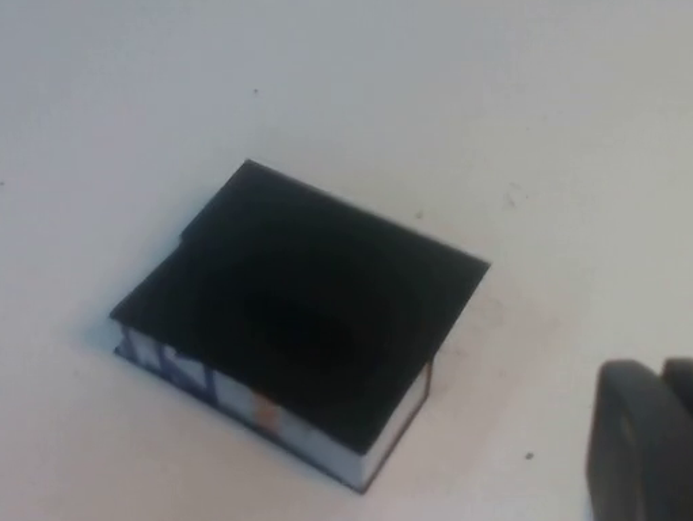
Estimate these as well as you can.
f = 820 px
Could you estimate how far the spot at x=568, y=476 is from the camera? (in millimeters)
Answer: 410 mm.
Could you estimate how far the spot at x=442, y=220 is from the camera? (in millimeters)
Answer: 521 mm.
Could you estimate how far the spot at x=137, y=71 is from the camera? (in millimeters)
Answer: 633 mm.
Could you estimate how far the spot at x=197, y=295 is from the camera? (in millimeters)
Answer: 437 mm.
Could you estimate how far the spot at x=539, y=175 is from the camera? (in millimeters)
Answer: 544 mm.
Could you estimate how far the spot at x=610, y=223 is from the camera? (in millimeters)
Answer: 516 mm.
